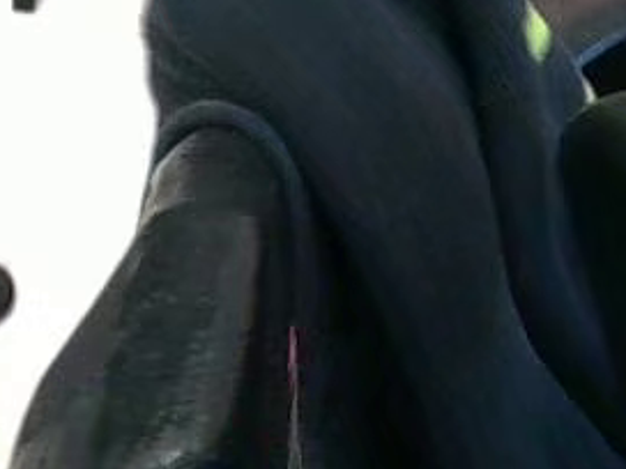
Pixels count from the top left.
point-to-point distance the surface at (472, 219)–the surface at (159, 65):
34 mm
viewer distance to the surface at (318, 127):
86 mm
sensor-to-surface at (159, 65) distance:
91 mm
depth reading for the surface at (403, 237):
89 mm
